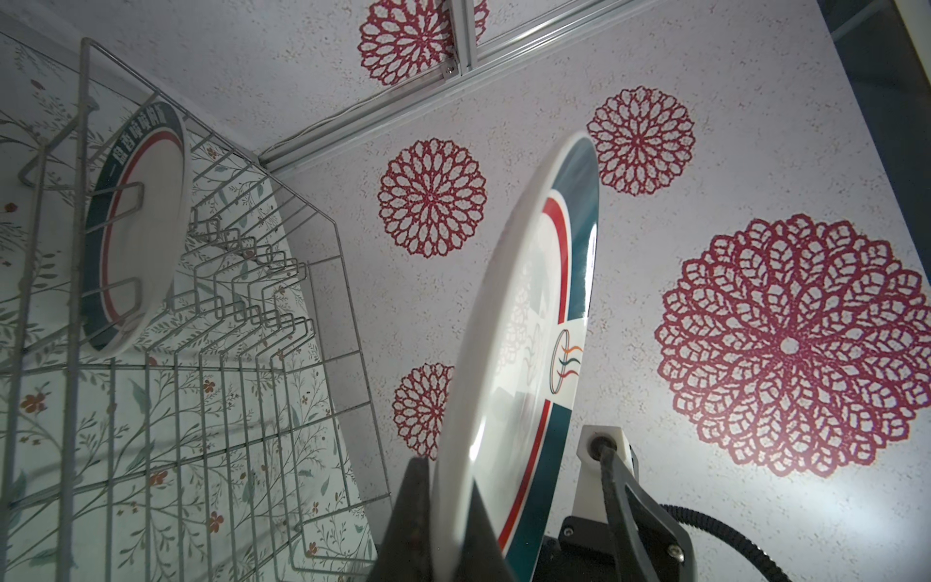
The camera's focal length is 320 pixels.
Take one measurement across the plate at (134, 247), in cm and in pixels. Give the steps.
True span ≈ 17.8 cm
Edge pixels: (113, 355), (157, 102)
Span in the image = √((157 - 113)² + (355 - 102)²) = 257 px
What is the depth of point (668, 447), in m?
0.54
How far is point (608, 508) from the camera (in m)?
0.16
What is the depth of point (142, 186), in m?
0.27
